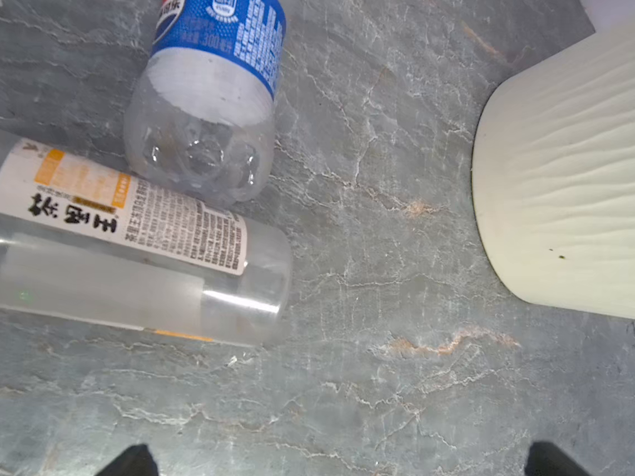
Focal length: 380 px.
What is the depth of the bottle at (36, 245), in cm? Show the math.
Real size ~ 5.5 cm
Opposite edges: (23, 310), (57, 149)
Size in the image = sqrt((57 - 23)**2 + (310 - 149)**2) = 165 px
Distance from the camera = focal length * real size / size in the image = 380 * 5.5 / 165 = 12.7 cm
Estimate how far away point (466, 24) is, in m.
0.337
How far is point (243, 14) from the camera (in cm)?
16.0
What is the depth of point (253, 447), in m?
0.220
